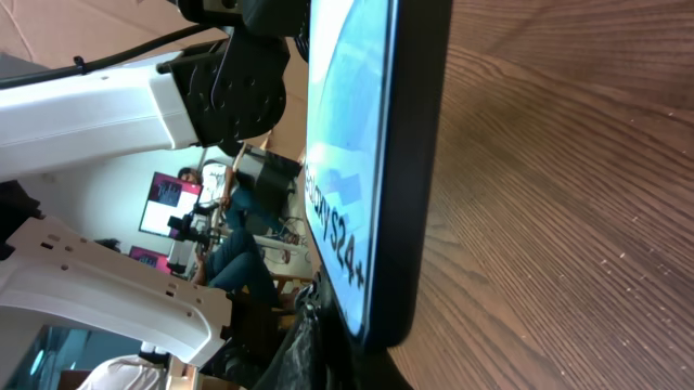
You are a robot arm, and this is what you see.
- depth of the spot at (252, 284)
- roughly 1.836 meters
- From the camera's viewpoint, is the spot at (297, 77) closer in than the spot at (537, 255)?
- no
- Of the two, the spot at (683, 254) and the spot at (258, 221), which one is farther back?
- the spot at (258, 221)
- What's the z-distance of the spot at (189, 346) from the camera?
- roughly 0.339 meters
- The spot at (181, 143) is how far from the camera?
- roughly 0.227 meters
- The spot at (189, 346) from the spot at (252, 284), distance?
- roughly 1.568 meters
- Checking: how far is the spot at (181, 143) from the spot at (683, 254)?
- roughly 0.294 meters
